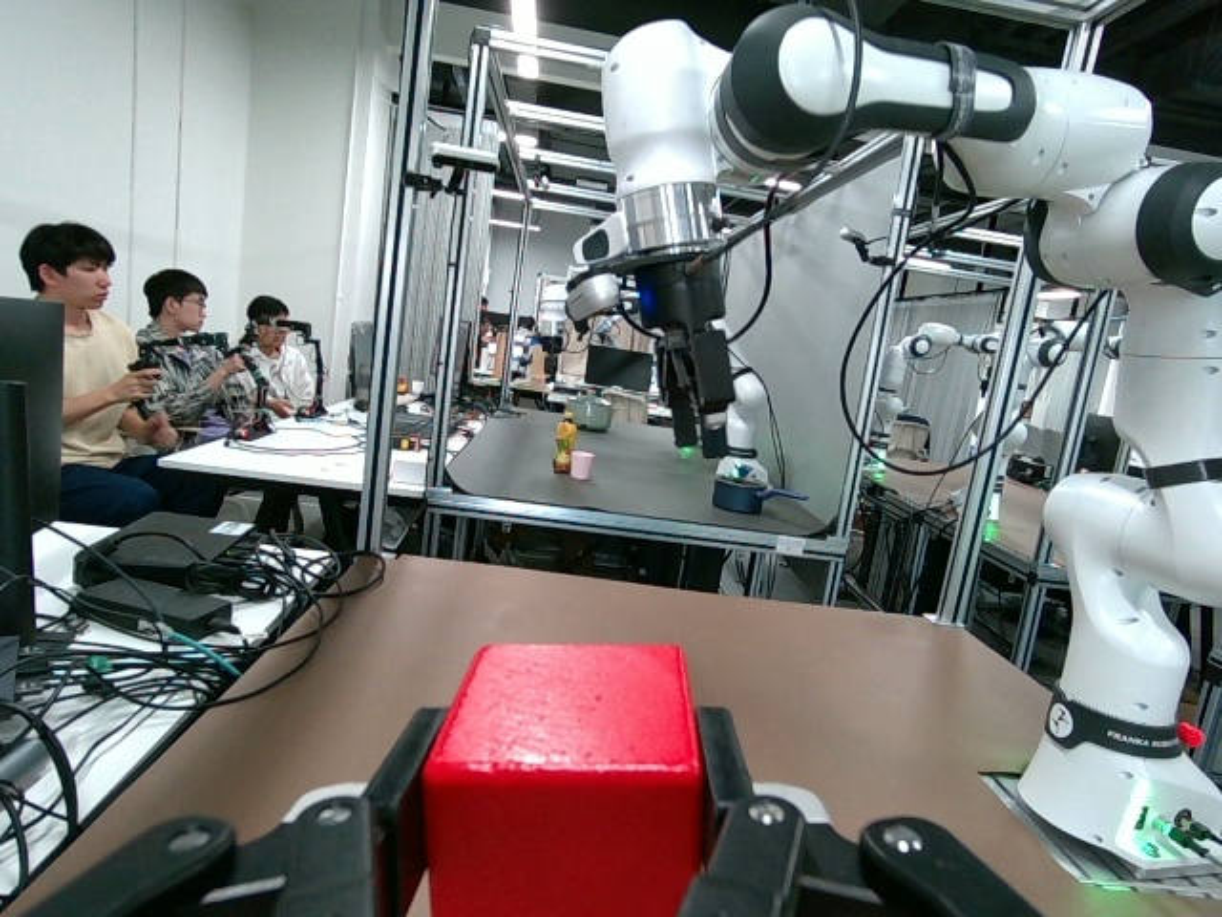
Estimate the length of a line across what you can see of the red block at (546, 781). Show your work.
True size ≈ 4.7 cm
Endpoints: (424, 781), (701, 781)
Size in the image = 701 − 424 = 277 px
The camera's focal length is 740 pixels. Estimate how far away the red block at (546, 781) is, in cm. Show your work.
Distance = focal length × true size ÷ size in the image = 740 × 4.7 ÷ 277 = 12.6 cm
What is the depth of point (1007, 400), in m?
1.435
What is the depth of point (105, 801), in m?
0.663
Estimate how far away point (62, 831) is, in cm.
61.6
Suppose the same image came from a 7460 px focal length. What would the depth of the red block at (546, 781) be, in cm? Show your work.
Distance = focal length × true size ÷ size in the image = 7460 × 4.7 ÷ 277 = 126.6 cm
